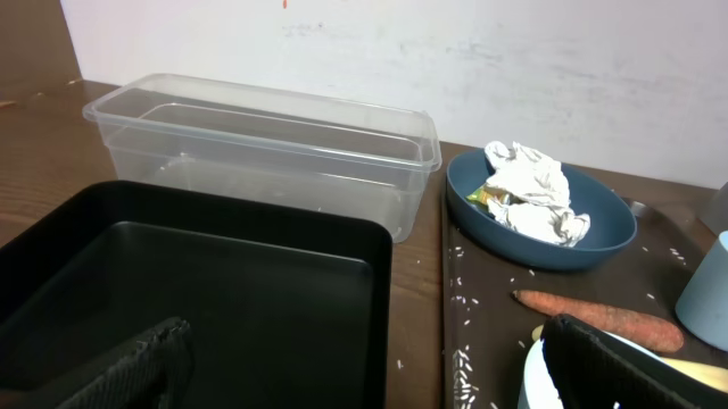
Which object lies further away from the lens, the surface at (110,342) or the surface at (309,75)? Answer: the surface at (309,75)
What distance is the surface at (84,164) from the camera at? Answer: around 0.414 meters
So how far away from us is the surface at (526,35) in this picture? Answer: around 0.509 meters
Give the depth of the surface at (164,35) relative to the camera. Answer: around 0.558 meters
